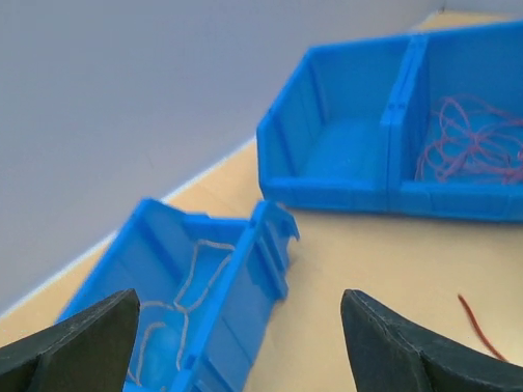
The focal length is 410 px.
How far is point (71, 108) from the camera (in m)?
0.494
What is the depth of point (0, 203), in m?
0.497
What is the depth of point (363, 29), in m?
0.711
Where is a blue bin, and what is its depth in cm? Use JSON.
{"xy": [174, 264], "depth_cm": 47.8}
